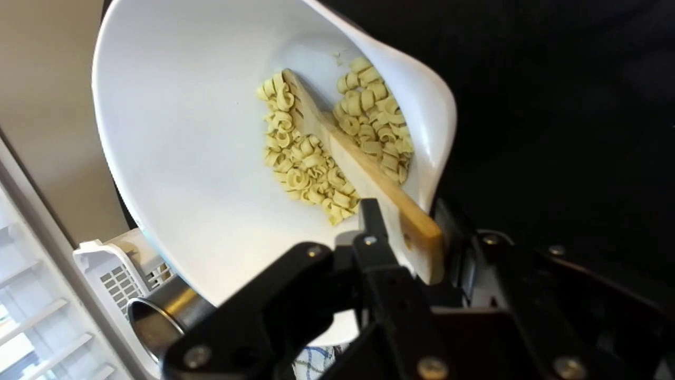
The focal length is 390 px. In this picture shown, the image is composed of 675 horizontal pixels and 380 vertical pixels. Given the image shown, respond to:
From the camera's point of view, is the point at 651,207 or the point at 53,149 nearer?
the point at 651,207

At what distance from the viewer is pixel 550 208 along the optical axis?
0.318m

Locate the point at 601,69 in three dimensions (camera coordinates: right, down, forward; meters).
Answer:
(0.176, -0.081, 0.260)

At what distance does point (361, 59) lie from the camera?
1.076ft

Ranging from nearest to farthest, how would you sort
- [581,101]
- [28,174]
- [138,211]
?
[581,101] → [138,211] → [28,174]

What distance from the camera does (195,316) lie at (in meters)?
0.459

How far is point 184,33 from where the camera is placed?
298 millimetres

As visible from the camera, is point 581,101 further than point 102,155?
No

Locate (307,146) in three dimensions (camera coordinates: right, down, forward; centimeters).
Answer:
(-3.3, -4.5, 38.8)

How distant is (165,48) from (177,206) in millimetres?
138

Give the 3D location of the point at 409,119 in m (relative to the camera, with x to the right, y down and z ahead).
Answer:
(0.036, -0.037, 0.199)

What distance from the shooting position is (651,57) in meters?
0.244

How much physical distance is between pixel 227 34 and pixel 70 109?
596 millimetres

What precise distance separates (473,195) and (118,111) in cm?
30.6

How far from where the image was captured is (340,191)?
15.20 inches

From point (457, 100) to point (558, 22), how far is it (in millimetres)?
86

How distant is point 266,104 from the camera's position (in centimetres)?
38.6

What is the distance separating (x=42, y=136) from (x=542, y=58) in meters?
0.816

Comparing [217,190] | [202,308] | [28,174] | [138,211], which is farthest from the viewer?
[28,174]

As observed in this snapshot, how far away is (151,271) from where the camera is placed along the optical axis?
1.897 ft

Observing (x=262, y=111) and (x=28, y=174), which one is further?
(x=28, y=174)

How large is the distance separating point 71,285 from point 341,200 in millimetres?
612

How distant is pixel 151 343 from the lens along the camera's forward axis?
1.739ft
